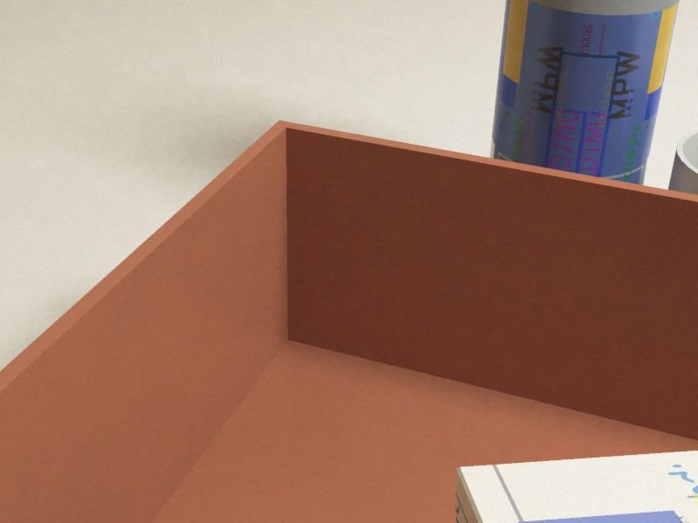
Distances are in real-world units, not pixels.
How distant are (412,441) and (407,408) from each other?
0.023 metres

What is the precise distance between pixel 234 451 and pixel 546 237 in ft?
0.540

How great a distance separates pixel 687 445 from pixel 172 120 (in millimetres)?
452

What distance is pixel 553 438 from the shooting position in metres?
0.465

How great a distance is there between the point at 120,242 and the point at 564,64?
273 mm

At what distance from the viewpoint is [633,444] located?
462 mm

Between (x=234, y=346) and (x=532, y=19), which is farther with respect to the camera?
(x=532, y=19)

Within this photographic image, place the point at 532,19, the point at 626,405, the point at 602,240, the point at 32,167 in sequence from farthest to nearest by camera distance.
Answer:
the point at 32,167
the point at 532,19
the point at 626,405
the point at 602,240

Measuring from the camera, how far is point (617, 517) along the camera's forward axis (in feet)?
0.769

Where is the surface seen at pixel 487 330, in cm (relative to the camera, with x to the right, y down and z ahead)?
(6.4, 3.2, 47.8)

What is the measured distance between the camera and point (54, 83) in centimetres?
81.9

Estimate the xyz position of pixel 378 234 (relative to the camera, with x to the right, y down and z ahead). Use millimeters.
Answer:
(13, -12, 474)

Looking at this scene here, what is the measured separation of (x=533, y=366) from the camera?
47.8 centimetres

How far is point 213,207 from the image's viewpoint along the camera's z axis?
40.9cm

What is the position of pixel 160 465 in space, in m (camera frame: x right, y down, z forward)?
(-0.075, 0.082, 0.412)

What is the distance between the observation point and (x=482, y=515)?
0.775 ft

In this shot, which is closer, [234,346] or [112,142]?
[234,346]

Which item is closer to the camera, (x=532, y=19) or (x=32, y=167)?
(x=532, y=19)

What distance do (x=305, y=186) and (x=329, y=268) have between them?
1.68 inches

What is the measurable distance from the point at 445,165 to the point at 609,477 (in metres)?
0.215

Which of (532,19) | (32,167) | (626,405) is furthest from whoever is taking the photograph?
(32,167)

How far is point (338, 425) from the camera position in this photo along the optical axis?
468 mm

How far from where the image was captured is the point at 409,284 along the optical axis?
1.578ft
